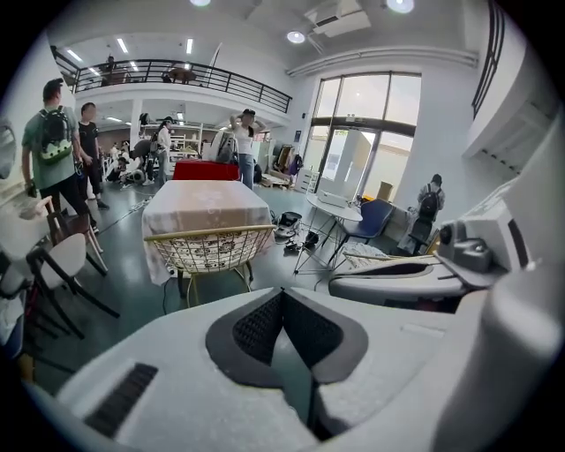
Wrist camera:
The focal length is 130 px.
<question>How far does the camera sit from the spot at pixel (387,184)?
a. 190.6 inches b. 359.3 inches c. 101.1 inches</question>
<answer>c</answer>
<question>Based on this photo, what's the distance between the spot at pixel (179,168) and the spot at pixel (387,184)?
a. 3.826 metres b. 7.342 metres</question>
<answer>a</answer>
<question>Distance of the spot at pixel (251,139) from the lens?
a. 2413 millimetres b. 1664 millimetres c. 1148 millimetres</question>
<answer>b</answer>
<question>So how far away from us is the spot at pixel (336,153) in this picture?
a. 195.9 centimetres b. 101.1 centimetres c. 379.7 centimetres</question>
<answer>c</answer>
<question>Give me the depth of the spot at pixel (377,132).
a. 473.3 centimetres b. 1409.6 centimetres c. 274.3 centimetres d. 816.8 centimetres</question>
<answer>c</answer>
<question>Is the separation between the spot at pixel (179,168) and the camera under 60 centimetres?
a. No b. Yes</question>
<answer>a</answer>
